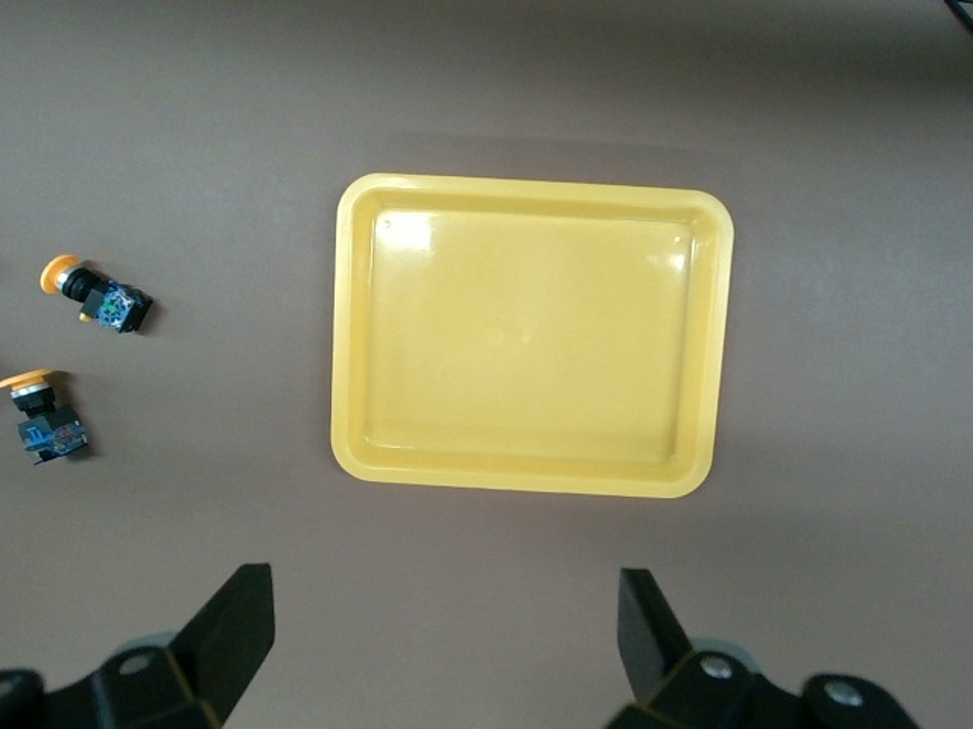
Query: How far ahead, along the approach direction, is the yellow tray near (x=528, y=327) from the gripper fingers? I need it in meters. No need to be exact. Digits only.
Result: 0.37
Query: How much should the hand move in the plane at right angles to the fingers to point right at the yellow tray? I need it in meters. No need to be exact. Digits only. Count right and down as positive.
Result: 0.05, -0.05
